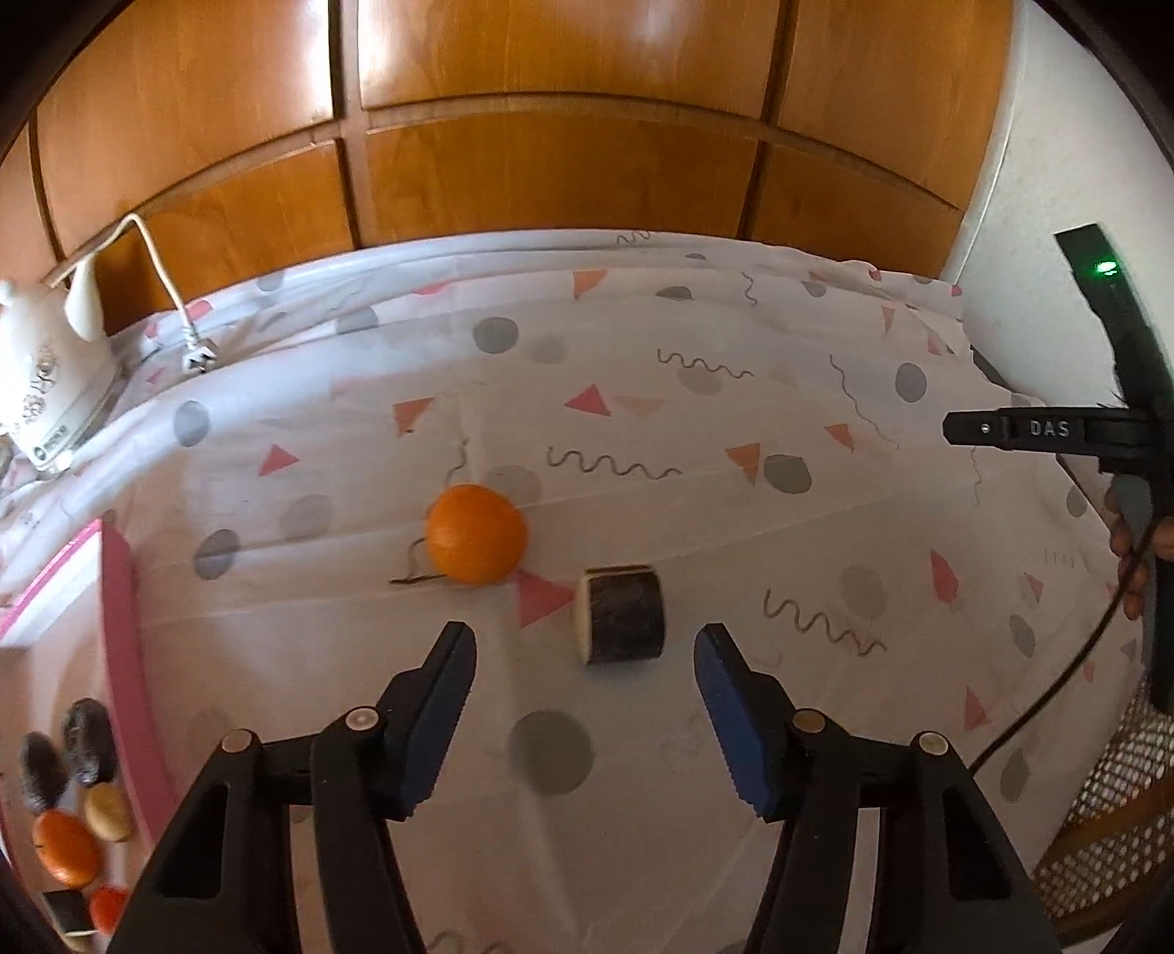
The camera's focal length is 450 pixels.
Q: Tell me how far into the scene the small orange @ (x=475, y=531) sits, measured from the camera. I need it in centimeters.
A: 16.0 cm
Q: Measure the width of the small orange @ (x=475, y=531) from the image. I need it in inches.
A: 1.5 in
